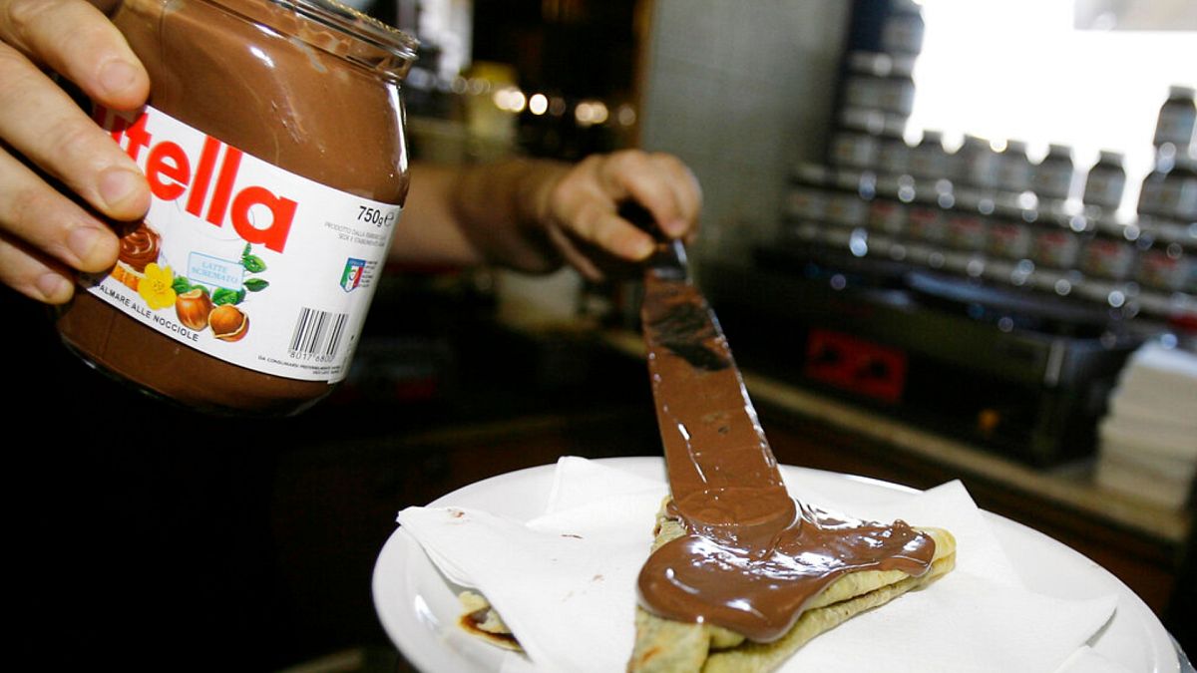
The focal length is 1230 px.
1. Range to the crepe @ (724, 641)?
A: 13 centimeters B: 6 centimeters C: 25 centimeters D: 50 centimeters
D
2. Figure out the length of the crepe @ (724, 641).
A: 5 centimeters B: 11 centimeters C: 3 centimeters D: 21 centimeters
D
